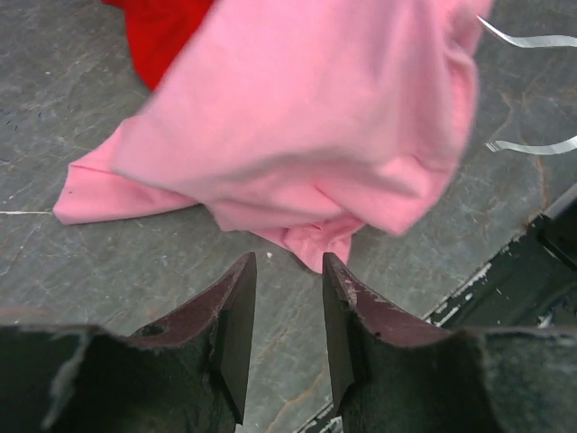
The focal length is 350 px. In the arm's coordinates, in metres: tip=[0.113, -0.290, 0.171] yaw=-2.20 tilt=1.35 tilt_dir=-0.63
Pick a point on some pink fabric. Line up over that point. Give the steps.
Pink fabric: pixel (313, 121)
Where the gripper would land: (290, 326)
Gap right in the picture ≈ 0.014 m
Gap up in the picture ≈ 0.083 m
Picture right, in the arm's axes = (cos(yaw), sin(yaw)) = (cos(-2.20), sin(-2.20)) = (-0.589, -0.808)
Picture up, in the arm's axes = (-sin(yaw), cos(yaw)) = (0.808, -0.589)
Move = gap right × picture right + gap up × picture up = 0.014 × (-0.589, -0.808) + 0.083 × (0.808, -0.589) = (0.059, -0.060) m
Target = tip + move = (0.113, -0.290) + (0.059, -0.060) = (0.172, -0.350) m
Length of the move = √(0.059² + (-0.060)²) = 0.084 m
Lined up before the move (within 0.02 m)? 0.084 ≥ 0.02, so no
